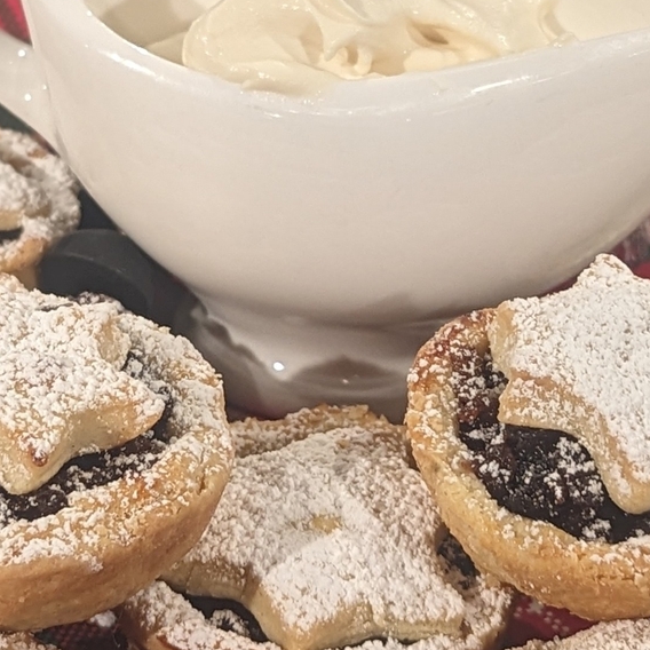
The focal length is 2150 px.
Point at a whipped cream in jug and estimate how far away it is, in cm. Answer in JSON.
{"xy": [361, 24], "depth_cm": 37.4}
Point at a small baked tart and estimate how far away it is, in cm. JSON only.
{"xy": [9, 459], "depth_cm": 32.5}
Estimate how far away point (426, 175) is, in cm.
35.2
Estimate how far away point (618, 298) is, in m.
0.354
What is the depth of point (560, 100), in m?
0.347
